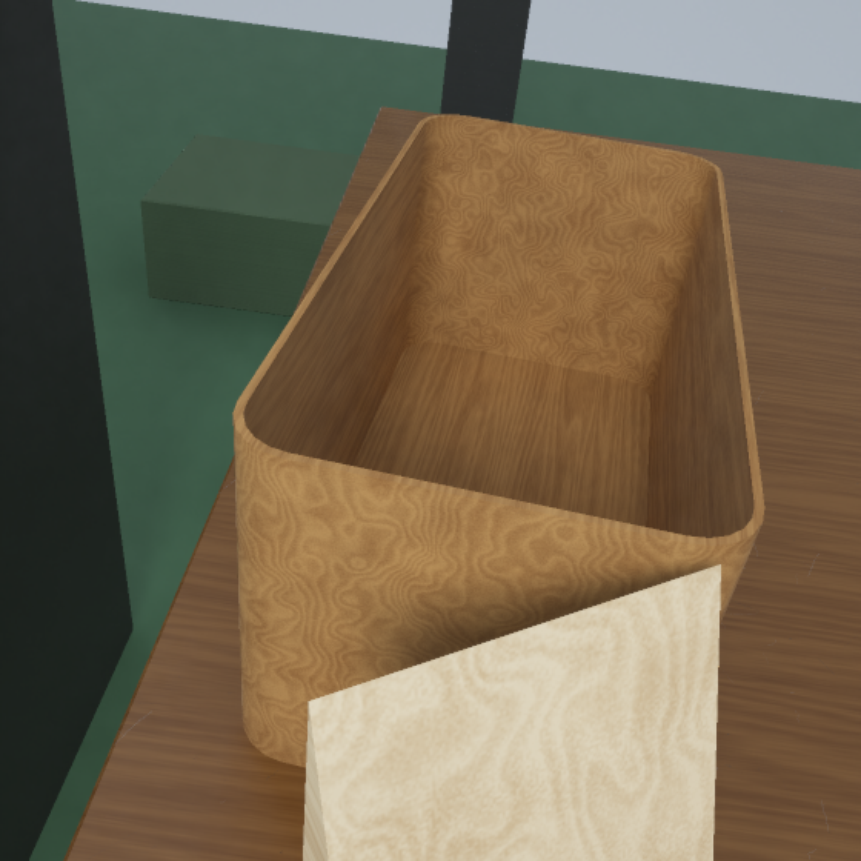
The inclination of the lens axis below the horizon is 37°.
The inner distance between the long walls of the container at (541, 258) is 16.2 centimeters.
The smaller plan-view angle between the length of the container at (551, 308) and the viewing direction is 7°.
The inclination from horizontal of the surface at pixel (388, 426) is 0°.
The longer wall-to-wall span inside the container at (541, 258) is 32.4 centimeters.
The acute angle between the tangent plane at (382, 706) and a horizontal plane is 69°.
